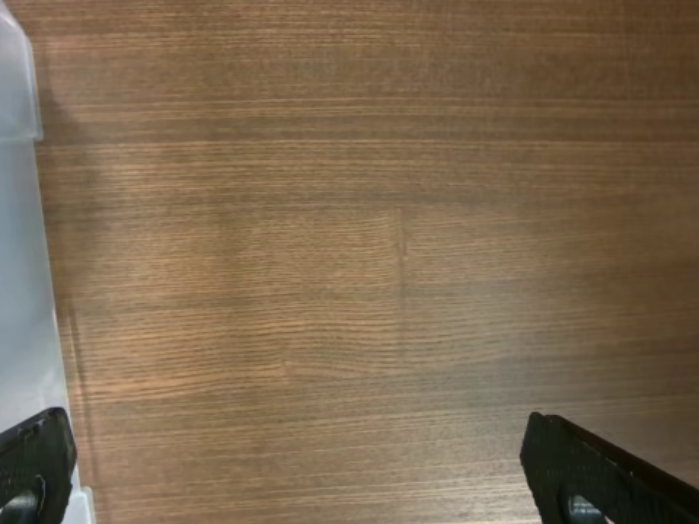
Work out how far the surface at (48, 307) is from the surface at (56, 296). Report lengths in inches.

Approx. 0.3 in

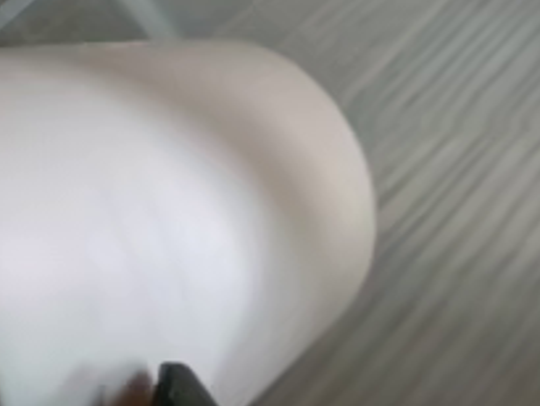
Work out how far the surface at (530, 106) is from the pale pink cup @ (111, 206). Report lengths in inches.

Approx. 7.4 in

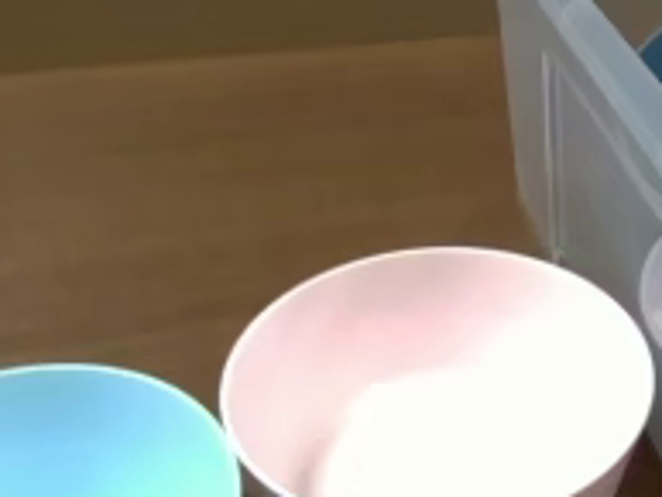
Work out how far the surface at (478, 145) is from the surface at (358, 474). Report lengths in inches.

Approx. 8.4 in

